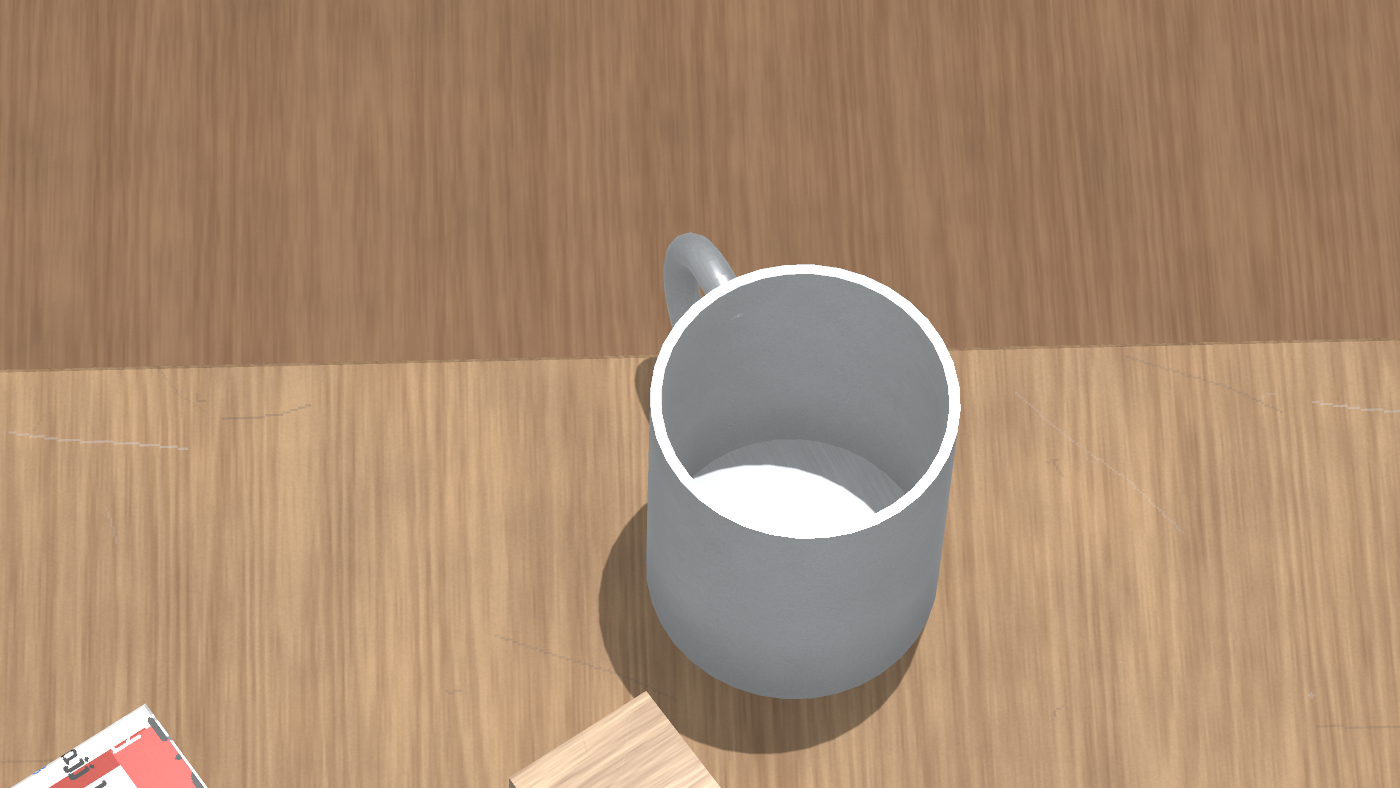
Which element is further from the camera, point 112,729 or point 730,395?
point 730,395

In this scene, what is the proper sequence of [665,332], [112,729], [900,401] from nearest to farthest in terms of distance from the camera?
[112,729] → [900,401] → [665,332]

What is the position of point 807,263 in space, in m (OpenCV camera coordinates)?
(0.050, -0.060, 2.555)

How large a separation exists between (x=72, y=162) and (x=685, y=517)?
111.3cm

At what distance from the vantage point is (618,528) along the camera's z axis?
5.244 ft

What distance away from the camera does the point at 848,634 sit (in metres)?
1.54

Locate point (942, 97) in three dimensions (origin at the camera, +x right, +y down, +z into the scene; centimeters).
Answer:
(11.4, -13.9, 259.8)

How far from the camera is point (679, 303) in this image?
1.58 m

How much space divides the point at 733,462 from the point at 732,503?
13 millimetres

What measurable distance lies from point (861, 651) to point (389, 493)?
14.9 centimetres

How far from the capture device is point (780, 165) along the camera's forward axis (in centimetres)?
257.9

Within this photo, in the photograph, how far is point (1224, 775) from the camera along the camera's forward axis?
156.6cm

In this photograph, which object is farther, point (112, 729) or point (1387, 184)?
point (1387, 184)

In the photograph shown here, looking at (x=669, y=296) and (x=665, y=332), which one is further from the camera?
(x=665, y=332)

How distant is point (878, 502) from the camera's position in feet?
5.25

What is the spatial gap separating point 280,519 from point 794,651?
16.0cm

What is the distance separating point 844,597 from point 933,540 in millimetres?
33

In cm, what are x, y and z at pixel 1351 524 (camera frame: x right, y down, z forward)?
(18.9, 3.8, 160.4)

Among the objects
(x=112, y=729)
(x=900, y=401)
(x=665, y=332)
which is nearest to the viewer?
(x=112, y=729)

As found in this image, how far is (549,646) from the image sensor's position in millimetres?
1580

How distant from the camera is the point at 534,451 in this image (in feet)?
5.28

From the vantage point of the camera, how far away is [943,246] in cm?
256.1

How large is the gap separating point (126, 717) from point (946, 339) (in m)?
1.21
